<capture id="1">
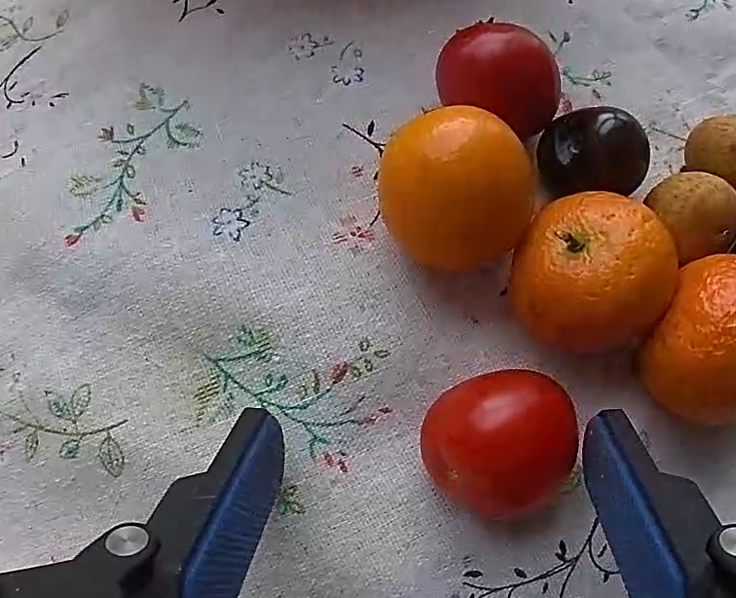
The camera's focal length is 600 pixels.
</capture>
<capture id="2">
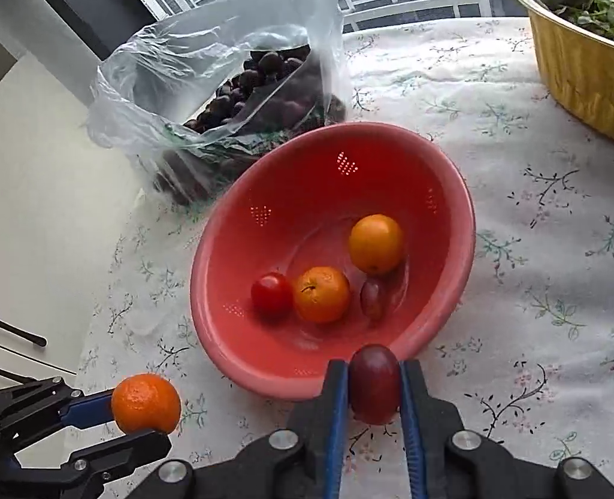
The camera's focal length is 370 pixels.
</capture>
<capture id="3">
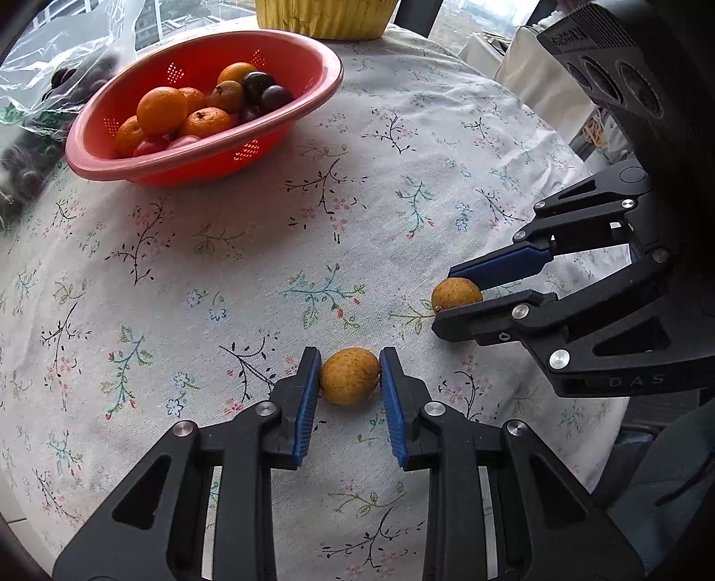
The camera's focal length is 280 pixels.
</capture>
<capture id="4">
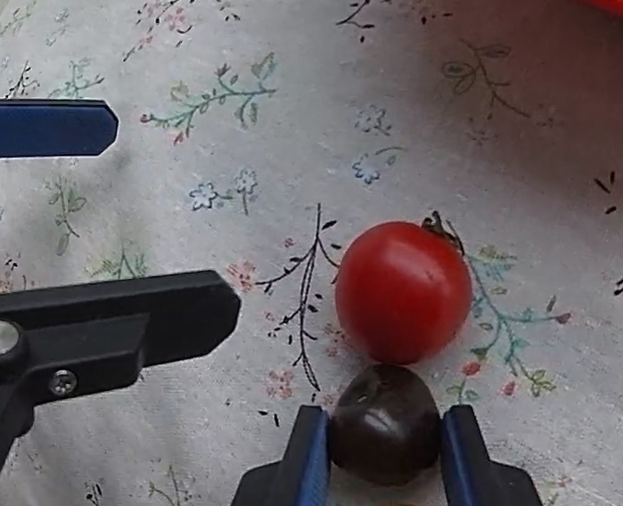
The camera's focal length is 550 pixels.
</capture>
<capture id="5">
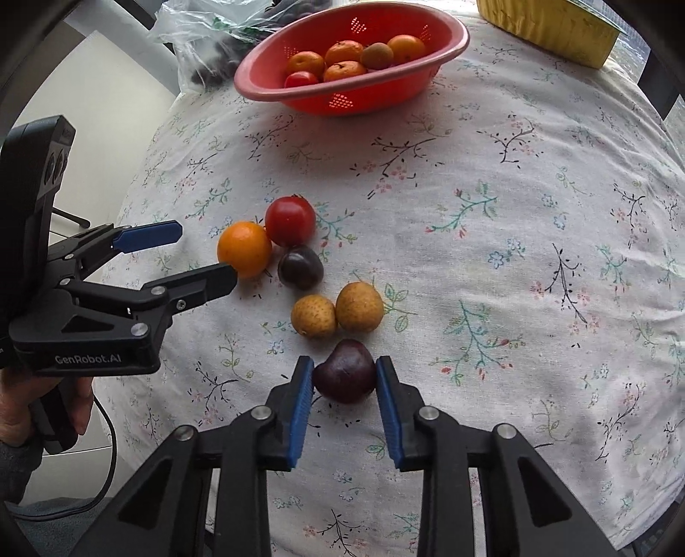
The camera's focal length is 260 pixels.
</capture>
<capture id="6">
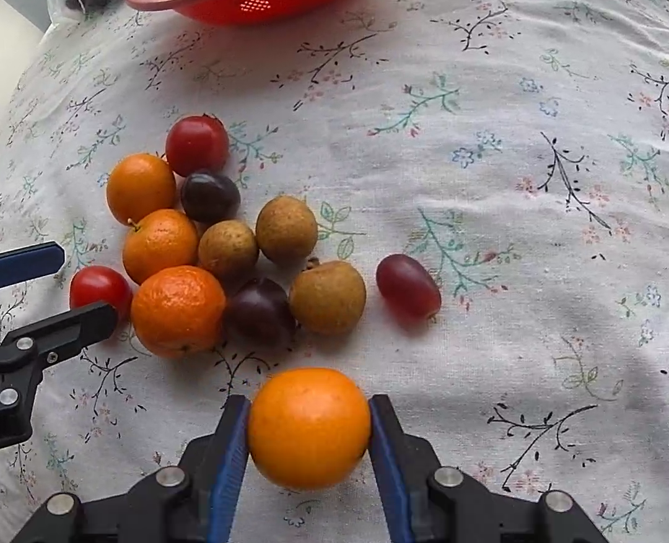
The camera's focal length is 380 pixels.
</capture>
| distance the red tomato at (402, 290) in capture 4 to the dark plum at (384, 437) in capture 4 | 0.03 metres |
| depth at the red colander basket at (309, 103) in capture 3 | 0.11 metres |
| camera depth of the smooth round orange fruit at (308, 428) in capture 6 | 0.10 metres |
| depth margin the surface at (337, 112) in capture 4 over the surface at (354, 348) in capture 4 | 0.02 metres |
